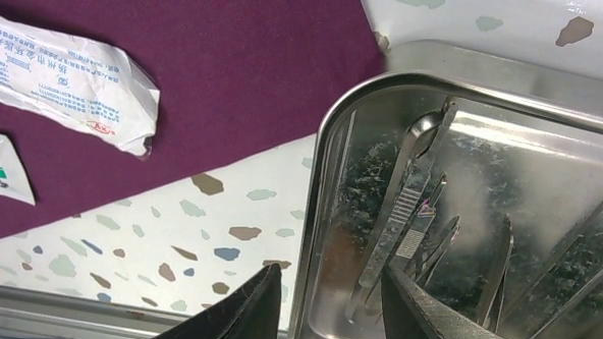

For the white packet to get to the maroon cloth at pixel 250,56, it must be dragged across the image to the right.
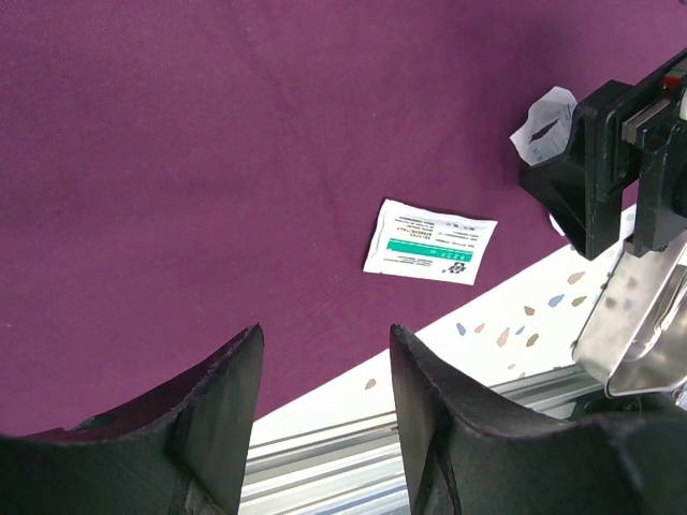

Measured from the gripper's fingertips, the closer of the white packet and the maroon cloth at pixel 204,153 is the maroon cloth.
